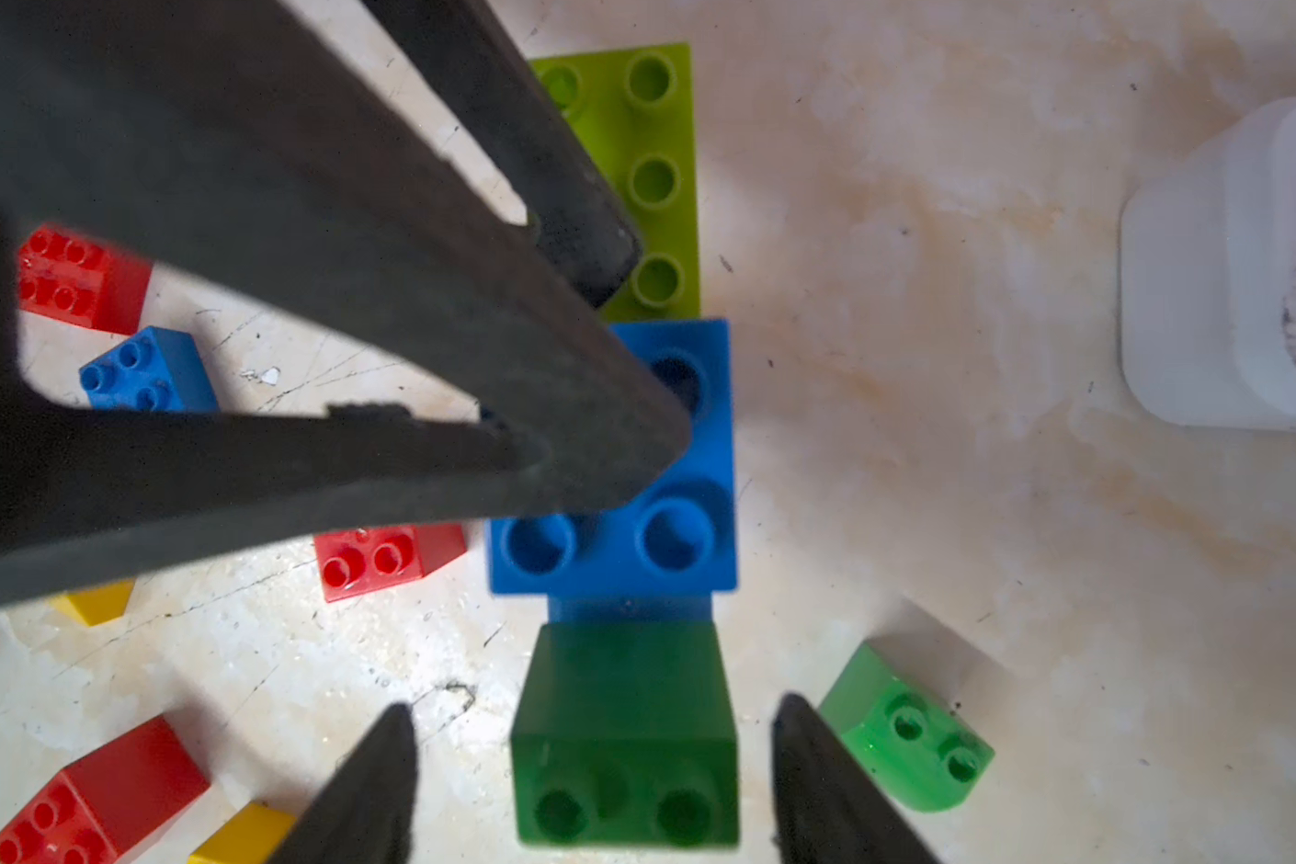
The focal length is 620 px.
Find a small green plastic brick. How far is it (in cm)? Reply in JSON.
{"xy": [621, 740], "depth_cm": 8.2}
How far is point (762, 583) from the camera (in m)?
0.203
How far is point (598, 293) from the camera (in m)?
0.098
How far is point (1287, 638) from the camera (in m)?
0.182
